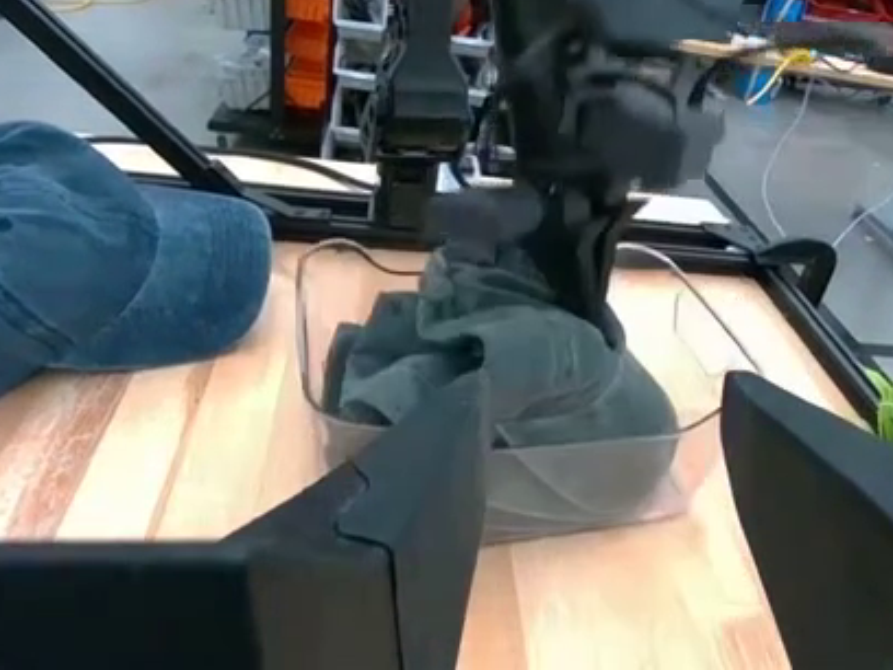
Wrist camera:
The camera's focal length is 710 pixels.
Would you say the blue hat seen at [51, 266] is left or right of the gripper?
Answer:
left
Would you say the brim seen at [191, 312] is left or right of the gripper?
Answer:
left
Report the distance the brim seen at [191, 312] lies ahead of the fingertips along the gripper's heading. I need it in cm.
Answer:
Roughly 33.8 cm.
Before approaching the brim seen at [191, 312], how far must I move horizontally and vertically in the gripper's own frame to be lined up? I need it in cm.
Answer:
Left by 24.1 cm, down by 13.1 cm.
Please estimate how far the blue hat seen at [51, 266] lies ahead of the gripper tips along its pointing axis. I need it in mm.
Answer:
About 294 mm.
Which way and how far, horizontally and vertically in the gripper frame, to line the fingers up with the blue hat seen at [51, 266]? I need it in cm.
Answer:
Left by 29.6 cm, down by 8.3 cm.
